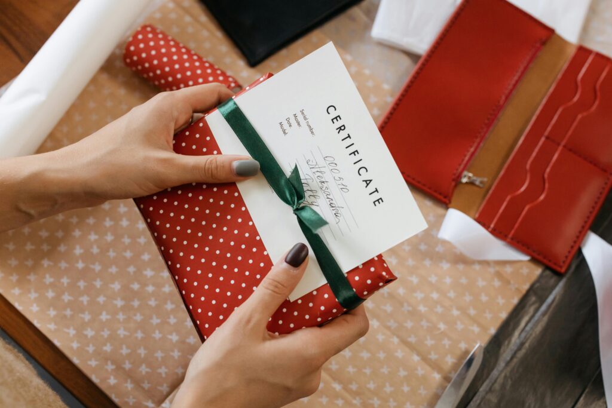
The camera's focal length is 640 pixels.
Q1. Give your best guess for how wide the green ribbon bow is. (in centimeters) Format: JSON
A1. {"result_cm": 1.2}

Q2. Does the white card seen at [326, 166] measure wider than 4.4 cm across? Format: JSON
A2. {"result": true}

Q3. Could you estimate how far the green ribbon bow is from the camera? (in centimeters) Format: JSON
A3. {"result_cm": 41.9}

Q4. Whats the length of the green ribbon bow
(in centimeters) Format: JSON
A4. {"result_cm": 16.0}

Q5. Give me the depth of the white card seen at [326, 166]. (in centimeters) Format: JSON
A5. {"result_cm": 41.9}

